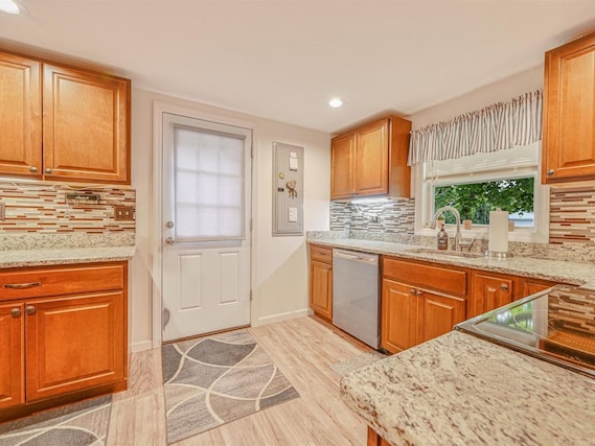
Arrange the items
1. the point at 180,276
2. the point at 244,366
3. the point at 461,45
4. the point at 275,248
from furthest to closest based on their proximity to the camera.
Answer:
the point at 275,248 → the point at 180,276 → the point at 244,366 → the point at 461,45

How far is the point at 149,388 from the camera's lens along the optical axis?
189cm

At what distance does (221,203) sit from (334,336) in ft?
5.52

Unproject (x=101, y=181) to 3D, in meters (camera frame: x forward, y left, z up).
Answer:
(2.01, 1.38, 0.29)

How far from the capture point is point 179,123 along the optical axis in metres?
2.52

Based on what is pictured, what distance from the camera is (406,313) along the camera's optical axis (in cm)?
205

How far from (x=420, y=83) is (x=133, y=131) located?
234cm

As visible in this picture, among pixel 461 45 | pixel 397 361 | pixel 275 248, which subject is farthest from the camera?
pixel 275 248

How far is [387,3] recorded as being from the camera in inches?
53.6

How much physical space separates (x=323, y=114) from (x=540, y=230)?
6.65 ft

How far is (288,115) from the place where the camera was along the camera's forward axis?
2.84 meters

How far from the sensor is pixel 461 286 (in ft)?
5.61

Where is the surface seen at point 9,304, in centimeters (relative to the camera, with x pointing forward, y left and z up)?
(153, 152, -43)

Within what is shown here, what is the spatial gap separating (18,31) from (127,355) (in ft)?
6.67

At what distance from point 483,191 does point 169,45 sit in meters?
2.57

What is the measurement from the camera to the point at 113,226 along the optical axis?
2.28 metres

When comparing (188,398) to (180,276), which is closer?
(188,398)

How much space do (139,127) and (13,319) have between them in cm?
158

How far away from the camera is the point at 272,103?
258cm

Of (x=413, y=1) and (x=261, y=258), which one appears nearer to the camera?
(x=413, y=1)

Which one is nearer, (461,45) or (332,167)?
(461,45)

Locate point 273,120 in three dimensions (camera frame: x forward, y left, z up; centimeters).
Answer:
(298, 25, 109)

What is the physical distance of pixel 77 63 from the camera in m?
1.97
